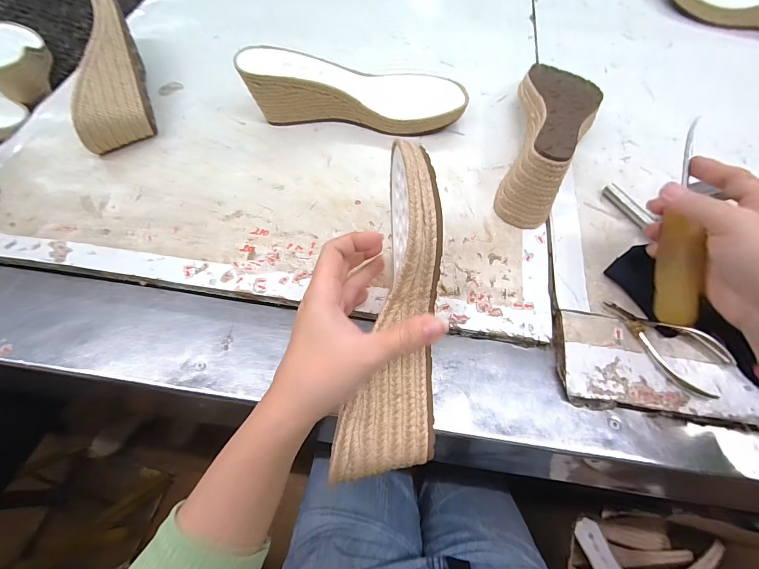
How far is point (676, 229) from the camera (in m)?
0.271
